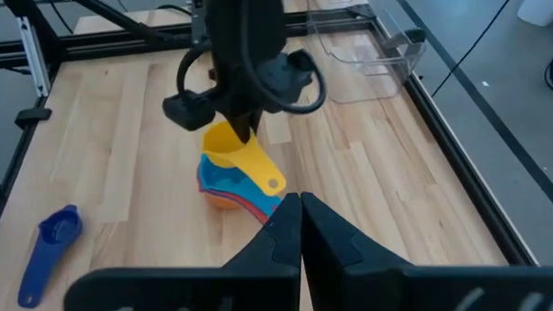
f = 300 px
Q1. From this vantage point, how far off is the spot at [231, 225]? Use centimeters.
A1. Seen from the camera, the spot at [231, 225] lies at a depth of 44.5cm.

Q2. From this vantage point, how far off is the spot at [80, 10]? Use centimeters.
A2. Seen from the camera, the spot at [80, 10] lies at a depth of 72.4cm.

Q3. From this vantage point, how far off is the spot at [547, 214]? Use centimeters.
A3. Seen from the camera, the spot at [547, 214] lies at a depth of 135.1cm.

